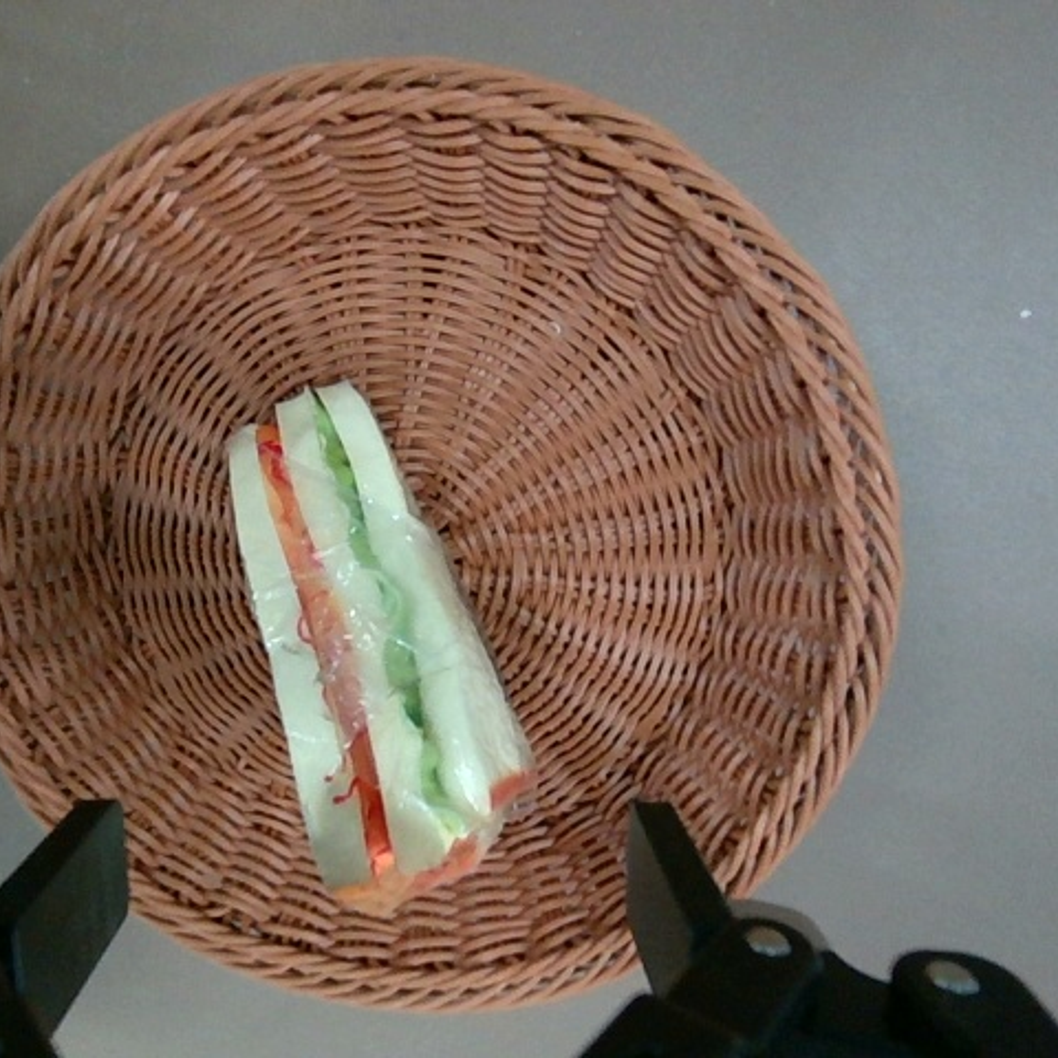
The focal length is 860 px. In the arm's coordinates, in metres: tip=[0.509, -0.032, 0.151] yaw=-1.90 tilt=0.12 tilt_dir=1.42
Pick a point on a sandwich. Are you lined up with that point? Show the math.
Sandwich: at (408, 750)
Going straight down, the gripper lands at: (411, 737)
Gap right in the picture ≈ -0.001 m
Gap up in the picture ≈ -0.003 m
Picture right, in the arm's axes = (cos(yaw), sin(yaw)) = (cos(-1.90), sin(-1.90)) = (-0.323, -0.946)
Picture up, in the arm's axes = (-sin(yaw), cos(yaw)) = (0.946, -0.323)
Move = gap right × picture right + gap up × picture up = -0.001 × (-0.323, -0.946) + (-0.003) × (0.946, -0.323) = (-0.003, 0.002) m
Goal = tip + move = (0.509, -0.032) + (-0.003, 0.002) = (0.506, -0.030) m
Length of the move = √((-0.003)² + 0.002²) = 0.004 m
Lined up (within 0.02 m)? 0.004 < 0.02, so yes
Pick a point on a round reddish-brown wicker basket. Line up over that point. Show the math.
Round reddish-brown wicker basket: at (613, 384)
Going straight down, the gripper lands at: (411, 737)
Gap right in the picture ≈ 0.051 m
Gap up in the picture ≈ 0.079 m
Picture right, in the arm's axes = (cos(yaw), sin(yaw)) = (cos(-1.90), sin(-1.90)) = (-0.323, -0.946)
Picture up, in the arm's axes = (-sin(yaw), cos(yaw)) = (0.946, -0.323)
Move = gap right × picture right + gap up × picture up = 0.051 × (-0.323, -0.946) + 0.079 × (0.946, -0.323) = (0.058, -0.074) m
Goal = tip + move = (0.509, -0.032) + (0.058, -0.074) = (0.567, -0.106) m
Length of the move = √(0.058² + (-0.074)²) = 0.094 m
Already lined up (within 0.02 m)? 0.094 ≥ 0.02, so no
